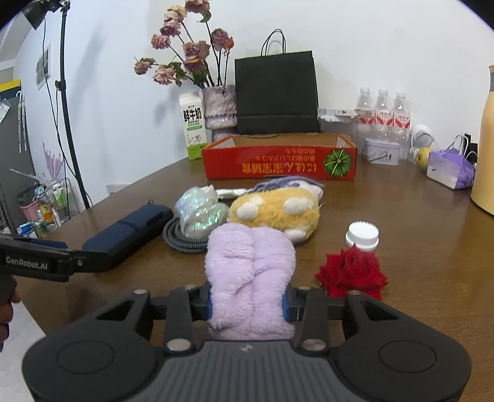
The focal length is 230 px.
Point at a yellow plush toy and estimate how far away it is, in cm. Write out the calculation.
Location: (290, 210)
Endpoints: (241, 196), (318, 221)
Size in the image = sqrt((318 - 241)**2 + (221 - 196)**2) = 81 px
Actual size ~ 8.9 cm
Distance = focal length * actual size / size in the image = 230 * 8.9 / 81 = 25.3 cm
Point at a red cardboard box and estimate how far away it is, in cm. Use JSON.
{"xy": [323, 156], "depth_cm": 42.5}
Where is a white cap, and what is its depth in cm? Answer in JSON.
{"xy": [362, 235], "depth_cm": 23.3}
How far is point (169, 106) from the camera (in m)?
0.86
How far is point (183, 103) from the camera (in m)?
0.66
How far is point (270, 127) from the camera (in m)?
0.65
